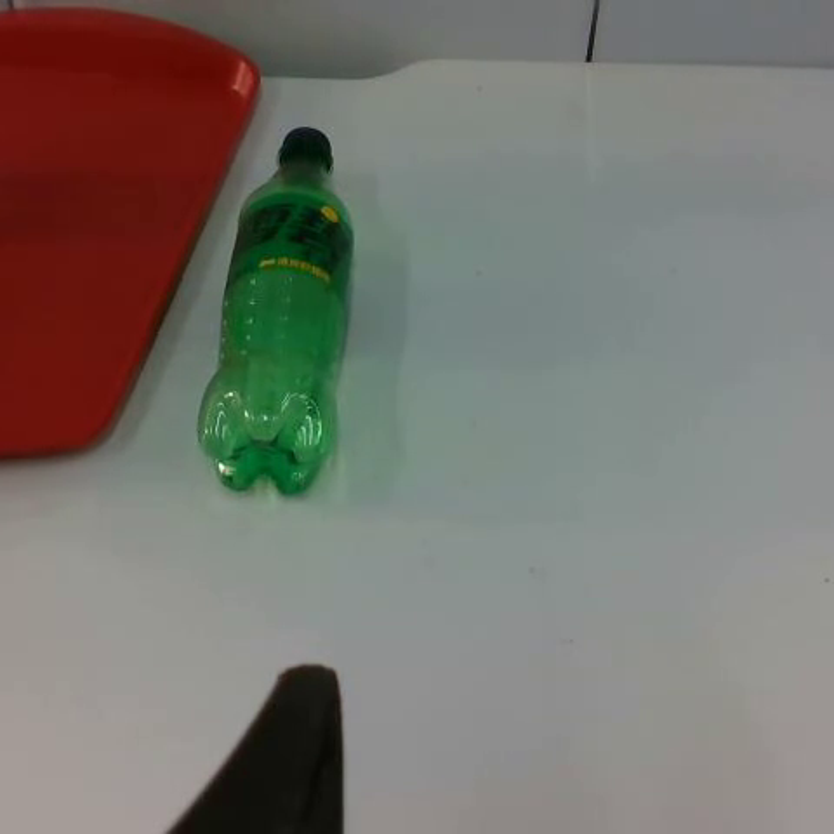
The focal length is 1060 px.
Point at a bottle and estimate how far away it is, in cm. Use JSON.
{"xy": [268, 409], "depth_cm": 46.2}
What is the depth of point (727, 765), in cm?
40.4
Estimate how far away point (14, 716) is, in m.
0.420
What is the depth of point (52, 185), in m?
0.638
